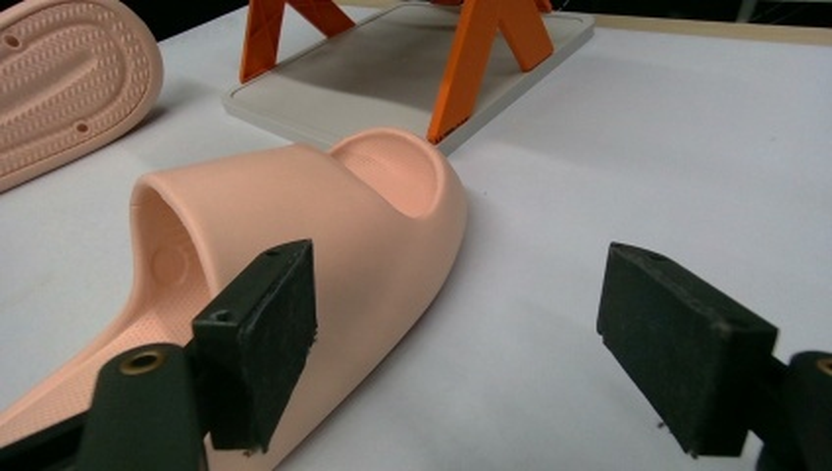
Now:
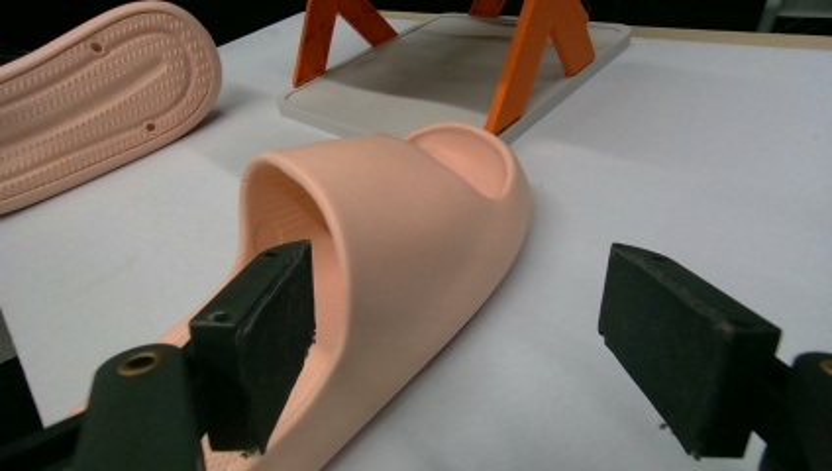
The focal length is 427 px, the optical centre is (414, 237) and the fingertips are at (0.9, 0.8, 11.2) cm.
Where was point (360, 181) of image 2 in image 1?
[249, 207]
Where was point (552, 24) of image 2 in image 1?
[500, 16]
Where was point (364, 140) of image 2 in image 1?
[272, 154]
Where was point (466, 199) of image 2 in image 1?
[382, 220]
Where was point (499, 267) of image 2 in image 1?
[428, 289]
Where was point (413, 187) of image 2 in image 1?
[316, 210]
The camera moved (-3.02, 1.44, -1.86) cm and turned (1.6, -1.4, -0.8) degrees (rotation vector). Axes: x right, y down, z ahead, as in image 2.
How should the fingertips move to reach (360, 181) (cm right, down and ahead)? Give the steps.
In image 1: (249, 207)
Lens distortion: small
With the camera's turn undone = (249, 207) rotated by (-1.6, 1.4, 0.8) degrees = (261, 217)
Disparity in x = 261 - 360 = -99 px
Pixels from centre = 261 - 414 = -153 px
Depth = (focal length × move right - pixels from centre × move ahead) / disparity = (427 × (-3.02) - (-153) × (-1.86)) / (-99) = (-1289.54 - 284.58) / (-99) = -1574.12 / (-99) = 15.9 cm
Right of the camera = (x - centre x) × depth / focal length = (360 - 414) × 15.9 / 427 = -2.0 cm
Down from the camera = (y - centre y) × depth / focal length = (181 - 237) × 15.9 / 427 = -2.1 cm
From the fingertips = (right, down, depth) - fingertips = (-2.0, -2.1, 15.9) - (0.9, 0.8, 11.2) = (-2.9, -2.9, 4.7) cm
Between the fingers? no
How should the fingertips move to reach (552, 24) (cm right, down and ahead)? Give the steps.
In image 1: (500, 16)
Lens distortion: small
With the camera's turn undone = (500, 16) rotated by (-1.6, 1.4, 0.8) degrees = (513, 31)
Disparity in x = 513 - 552 = -39 px
Pixels from centre = 513 - 414 = 99 px
Depth = (focal length × move right - pixels from centre × move ahead) / disparity = (427 × (-3.02) - 99 × (-1.86)) / (-39) = (-1289.54 - (-184.14)) / (-39) = -1105.4 / (-39) = 28.3 cm
Right of the camera = (x - centre x) × depth / focal length = (552 - 414) × 28.3 / 427 = 9.1 cm
Down from the camera = (y - centre y) × depth / focal length = (24 - 237) × 28.3 / 427 = -14.1 cm
From the fingertips = (right, down, depth) - fingertips = (9.1, -14.1, 28.3) - (0.9, 0.8, 11.2) = (8.2, -14.9, 17.1) cm
Between the fingers? no
